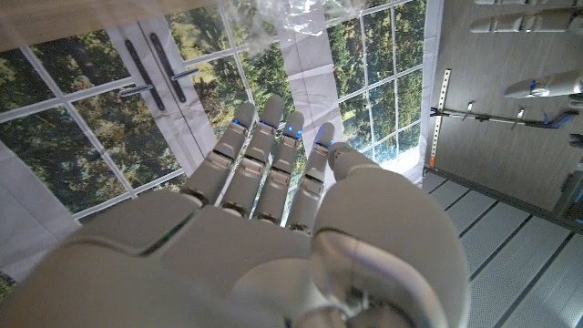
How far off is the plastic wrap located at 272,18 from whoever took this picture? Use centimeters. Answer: 48.6
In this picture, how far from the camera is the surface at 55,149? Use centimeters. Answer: 38.9
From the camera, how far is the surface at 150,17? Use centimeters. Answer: 37.6
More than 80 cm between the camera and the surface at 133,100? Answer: No
